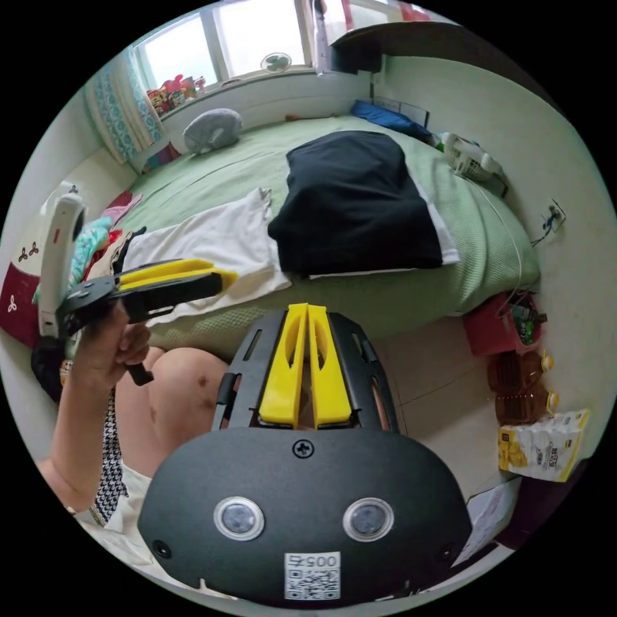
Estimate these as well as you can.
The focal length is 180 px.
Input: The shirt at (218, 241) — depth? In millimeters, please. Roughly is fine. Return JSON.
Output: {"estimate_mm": 403}
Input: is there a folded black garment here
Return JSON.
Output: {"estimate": true}
